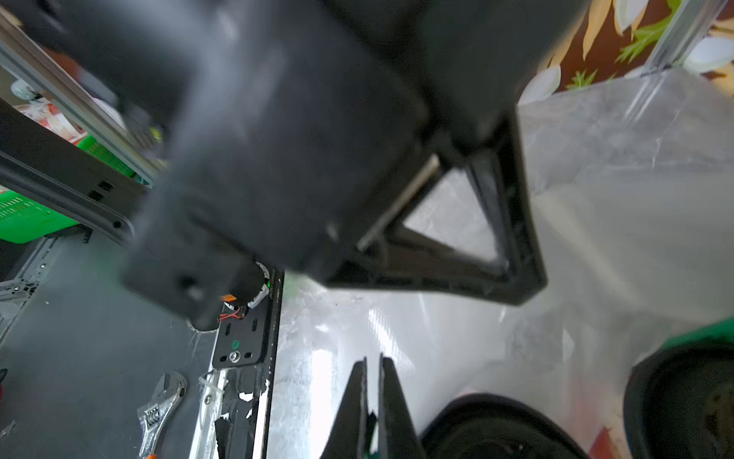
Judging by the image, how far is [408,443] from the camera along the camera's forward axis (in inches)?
2.49

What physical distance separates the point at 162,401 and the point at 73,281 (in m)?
0.344

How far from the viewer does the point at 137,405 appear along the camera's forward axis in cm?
33.4

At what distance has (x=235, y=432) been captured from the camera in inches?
11.71

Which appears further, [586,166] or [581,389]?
[586,166]

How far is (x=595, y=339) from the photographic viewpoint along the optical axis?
0.269 metres

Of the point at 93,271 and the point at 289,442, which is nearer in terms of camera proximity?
the point at 289,442

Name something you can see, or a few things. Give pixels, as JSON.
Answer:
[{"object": "lids", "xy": [496, 428]}]

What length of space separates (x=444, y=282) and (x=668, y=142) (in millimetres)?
516

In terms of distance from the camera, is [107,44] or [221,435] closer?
[107,44]

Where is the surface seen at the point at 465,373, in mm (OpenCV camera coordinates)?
(109, 146, 279)

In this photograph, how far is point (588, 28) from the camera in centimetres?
43.8

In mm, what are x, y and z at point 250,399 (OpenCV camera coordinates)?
(-139, 193, 312)

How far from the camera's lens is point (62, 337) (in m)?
0.419

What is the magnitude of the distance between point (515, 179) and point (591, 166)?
0.431m

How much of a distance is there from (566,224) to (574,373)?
17.2cm

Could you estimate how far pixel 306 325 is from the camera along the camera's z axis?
34.7 cm

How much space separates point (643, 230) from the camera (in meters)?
0.314
